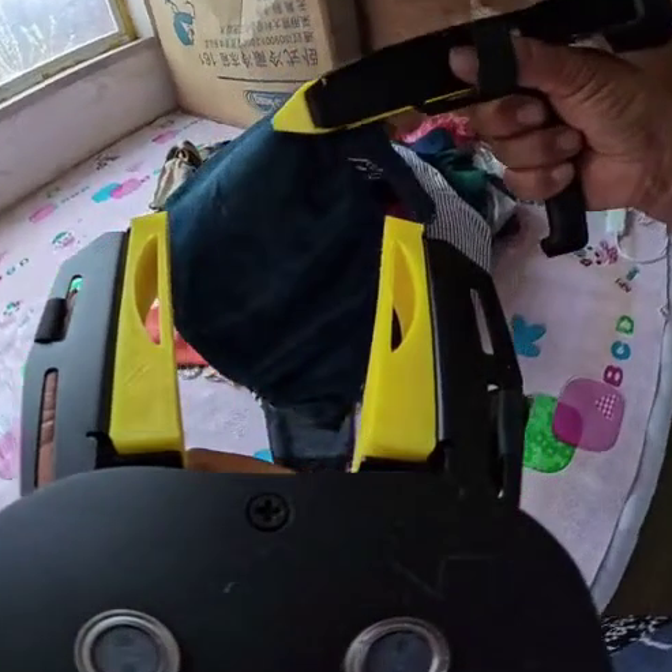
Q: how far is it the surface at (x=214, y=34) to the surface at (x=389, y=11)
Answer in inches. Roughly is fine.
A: 33 in.
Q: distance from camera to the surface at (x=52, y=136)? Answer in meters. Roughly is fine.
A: 1.56 m.
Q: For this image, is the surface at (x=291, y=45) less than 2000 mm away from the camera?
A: Yes.
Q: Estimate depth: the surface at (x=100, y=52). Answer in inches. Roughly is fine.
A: 64 in.
